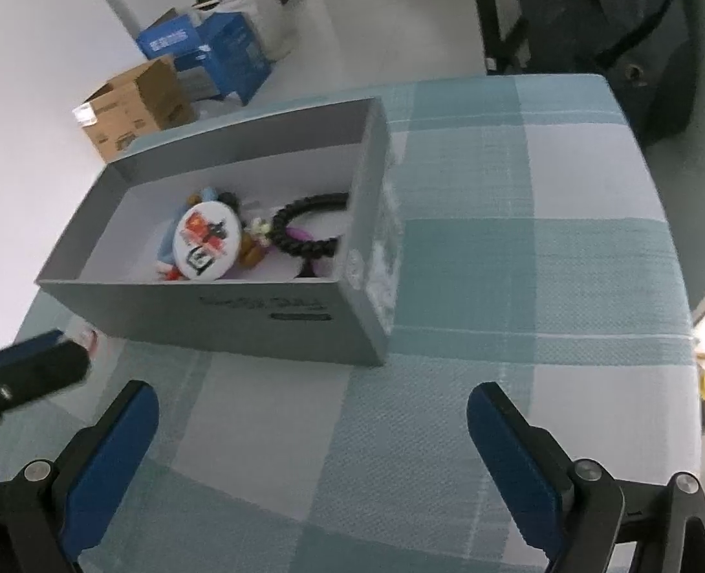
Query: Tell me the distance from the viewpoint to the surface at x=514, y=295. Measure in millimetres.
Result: About 159 millimetres
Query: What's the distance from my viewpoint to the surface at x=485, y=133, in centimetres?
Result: About 21.6 centimetres
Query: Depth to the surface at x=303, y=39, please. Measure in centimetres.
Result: About 139.0 centimetres
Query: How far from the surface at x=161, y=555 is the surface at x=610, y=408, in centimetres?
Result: About 19.4 centimetres
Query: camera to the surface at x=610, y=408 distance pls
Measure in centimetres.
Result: About 12.1 centimetres
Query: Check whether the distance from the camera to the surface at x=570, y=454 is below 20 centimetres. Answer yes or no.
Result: Yes
